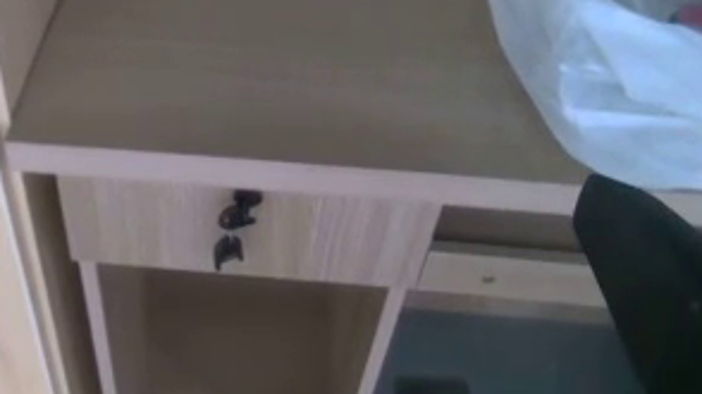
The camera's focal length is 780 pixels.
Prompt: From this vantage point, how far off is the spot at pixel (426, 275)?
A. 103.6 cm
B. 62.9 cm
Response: B

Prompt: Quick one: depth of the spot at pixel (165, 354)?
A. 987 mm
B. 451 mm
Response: A

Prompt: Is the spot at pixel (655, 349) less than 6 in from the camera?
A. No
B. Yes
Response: B

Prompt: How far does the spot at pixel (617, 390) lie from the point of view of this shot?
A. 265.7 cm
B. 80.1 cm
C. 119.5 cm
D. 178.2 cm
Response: C

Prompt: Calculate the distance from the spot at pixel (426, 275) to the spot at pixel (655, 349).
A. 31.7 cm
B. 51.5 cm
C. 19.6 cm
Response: B

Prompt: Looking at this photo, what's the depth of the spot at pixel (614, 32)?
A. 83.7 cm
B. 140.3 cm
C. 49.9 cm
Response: C

